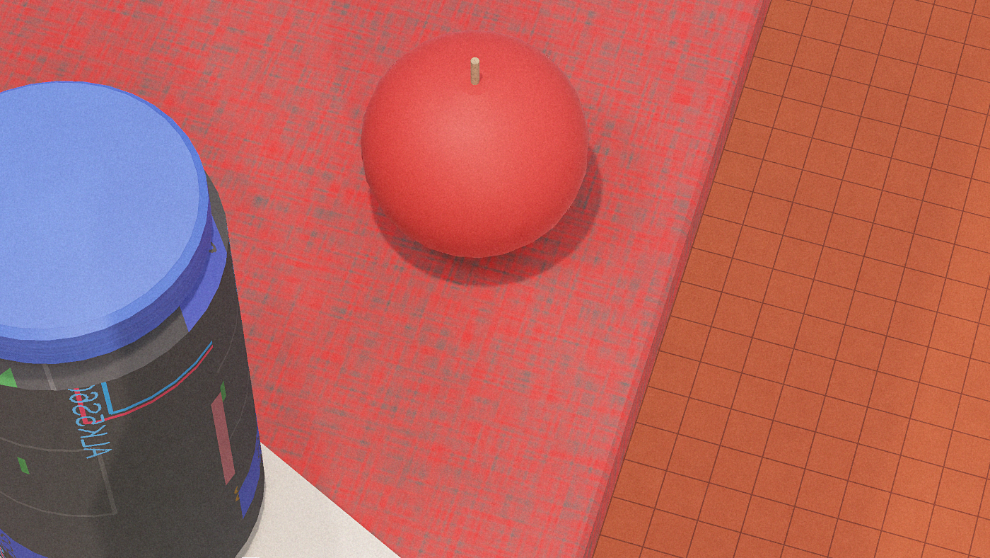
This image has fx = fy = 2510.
farther from viewpoint the spot at [651, 136] vs the spot at [109, 134]:
the spot at [651, 136]
farther object (the spot at [776, 178] | the spot at [138, 547]):
the spot at [776, 178]
the spot at [48, 503] camera distance:
65.2 cm
the spot at [85, 445] camera depth:
62.3 cm
the spot at [13, 342] camera range:
58.7 cm
